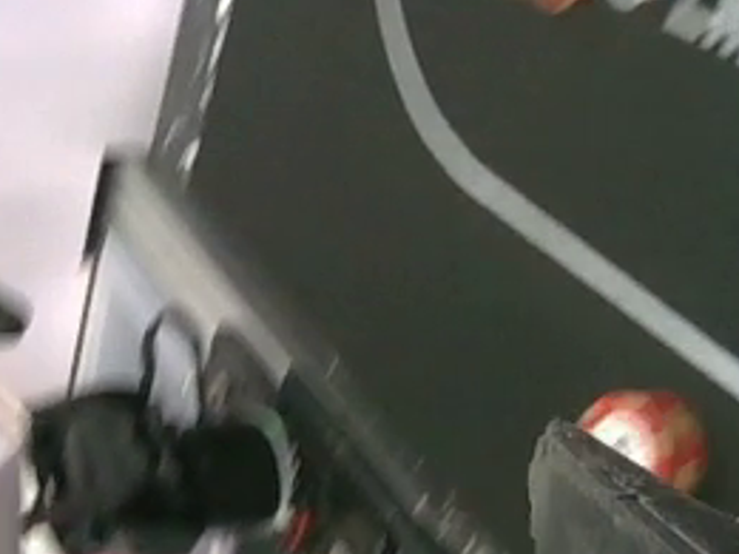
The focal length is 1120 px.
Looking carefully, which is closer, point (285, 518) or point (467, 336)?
point (467, 336)

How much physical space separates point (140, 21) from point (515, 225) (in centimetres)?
40.6

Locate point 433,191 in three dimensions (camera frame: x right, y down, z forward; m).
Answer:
(0.028, -0.038, 0.509)

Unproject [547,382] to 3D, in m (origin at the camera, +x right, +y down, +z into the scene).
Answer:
(0.070, 0.042, 0.453)

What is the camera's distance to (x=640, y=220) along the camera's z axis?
1.352ft

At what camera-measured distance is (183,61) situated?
720mm

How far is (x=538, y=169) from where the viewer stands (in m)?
0.454

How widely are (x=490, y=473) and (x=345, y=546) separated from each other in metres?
0.118

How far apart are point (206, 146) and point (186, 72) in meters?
0.057

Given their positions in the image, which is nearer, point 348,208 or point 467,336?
point 467,336

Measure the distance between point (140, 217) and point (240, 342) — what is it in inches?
6.62

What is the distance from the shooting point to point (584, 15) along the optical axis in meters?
0.432

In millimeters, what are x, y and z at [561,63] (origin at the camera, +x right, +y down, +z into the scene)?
(73, -82, 443)

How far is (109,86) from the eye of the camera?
785 millimetres

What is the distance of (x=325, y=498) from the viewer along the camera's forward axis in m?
0.582

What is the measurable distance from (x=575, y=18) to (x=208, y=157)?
0.312 m

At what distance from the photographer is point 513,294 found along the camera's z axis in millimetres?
468

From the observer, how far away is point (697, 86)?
1.281 ft

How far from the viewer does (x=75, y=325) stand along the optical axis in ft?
2.896

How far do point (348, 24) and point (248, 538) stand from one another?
30.2 centimetres
